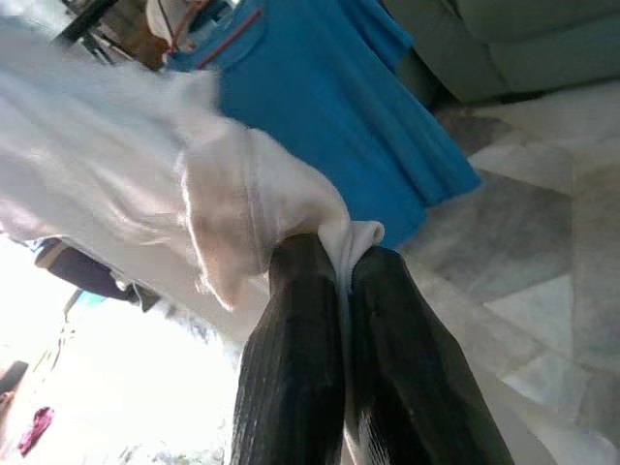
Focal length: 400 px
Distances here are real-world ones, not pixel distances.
As the crow flies, the spot at pixel (585,309) to the spot at pixel (243,160) is 85.5 cm.
As the crow flies, the spot at pixel (345,37) to the spot at pixel (502,26) is 39.6 cm.
As the crow flies, the spot at pixel (142,132) to the spot at pixel (532,359) is 81.8 cm.
In this photo, of the spot at pixel (243,160) and the spot at pixel (502,26), the more distant one is the spot at pixel (502,26).
Out of the spot at pixel (142,132) and the spot at pixel (502,36), closest to the camera is the spot at pixel (142,132).
The photo places the spot at pixel (345,37) at a depth of 77.8 cm.
The photo places the spot at pixel (532,359) at a depth of 73.0 cm.
The distance between the lens and the spot at pixel (585,309) is 73.3 cm.
